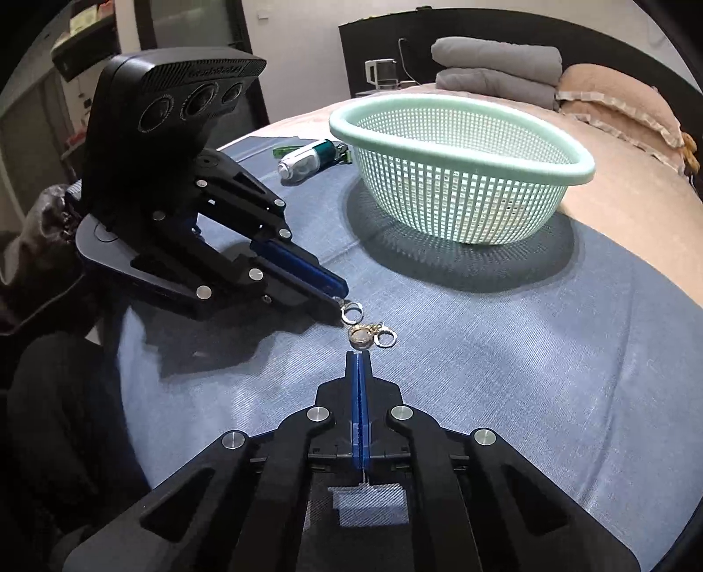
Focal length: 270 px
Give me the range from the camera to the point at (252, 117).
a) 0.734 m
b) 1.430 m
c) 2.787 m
b)
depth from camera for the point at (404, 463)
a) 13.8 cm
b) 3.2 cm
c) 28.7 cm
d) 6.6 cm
d)
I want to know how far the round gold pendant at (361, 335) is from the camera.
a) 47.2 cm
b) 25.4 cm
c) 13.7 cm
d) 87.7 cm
c)
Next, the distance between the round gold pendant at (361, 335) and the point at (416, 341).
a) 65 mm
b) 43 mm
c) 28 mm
c)
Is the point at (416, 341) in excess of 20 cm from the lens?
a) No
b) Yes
a)
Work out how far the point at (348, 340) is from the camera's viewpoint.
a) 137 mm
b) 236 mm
a)
